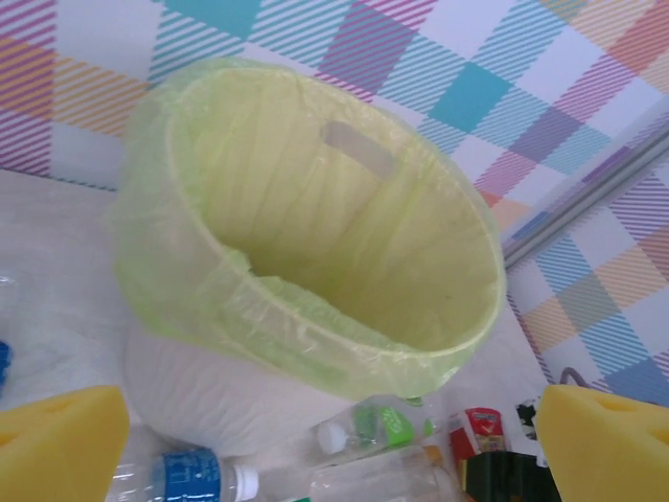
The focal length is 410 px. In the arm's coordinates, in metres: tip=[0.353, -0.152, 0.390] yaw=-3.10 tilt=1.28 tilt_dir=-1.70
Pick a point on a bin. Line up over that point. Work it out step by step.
Bin: pixel (345, 337)
Going straight down, the gripper lands: below the image
Error right in the image ≈ 0.049 m
Error up in the image ≈ 0.075 m
Image right, in the arm's axes = (cos(yaw), sin(yaw)) = (cos(-3.10), sin(-3.10)) = (-0.999, -0.042)
Image up, in the arm's axes = (-sin(yaw), cos(yaw)) = (0.042, -0.999)
Move = error right × image right + error up × image up = 0.049 × (-0.999, -0.042) + 0.075 × (0.042, -0.999) = (-0.046, -0.077) m
New position = tip + move = (0.353, -0.152) + (-0.046, -0.077) = (0.307, -0.229) m
Distance to move = √((-0.046)² + (-0.077)²) = 0.090 m
Lined up to begin with (within 0.02 m)? 0.090 ≥ 0.02, so no
